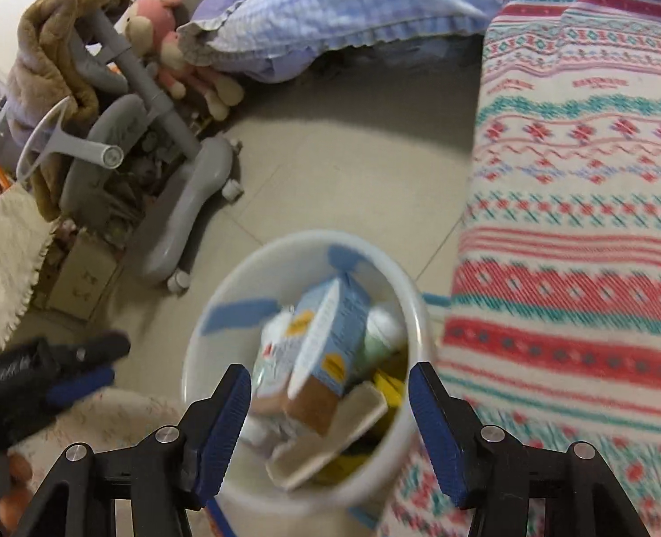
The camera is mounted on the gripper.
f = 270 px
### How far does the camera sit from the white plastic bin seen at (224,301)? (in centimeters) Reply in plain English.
The white plastic bin seen at (224,301) has a depth from the camera of 25.0 cm.

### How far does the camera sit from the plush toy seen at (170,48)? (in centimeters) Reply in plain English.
The plush toy seen at (170,48) has a depth from the camera of 89.8 cm.

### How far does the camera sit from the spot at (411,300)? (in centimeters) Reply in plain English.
The spot at (411,300) has a depth from the camera of 15.7 cm.

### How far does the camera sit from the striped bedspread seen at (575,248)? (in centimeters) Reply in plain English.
The striped bedspread seen at (575,248) has a depth from the camera of 10.8 cm.

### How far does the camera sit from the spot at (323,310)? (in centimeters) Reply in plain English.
The spot at (323,310) has a depth from the camera of 21.8 cm.

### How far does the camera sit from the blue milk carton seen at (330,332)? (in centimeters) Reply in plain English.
The blue milk carton seen at (330,332) has a depth from the camera of 20.7 cm.

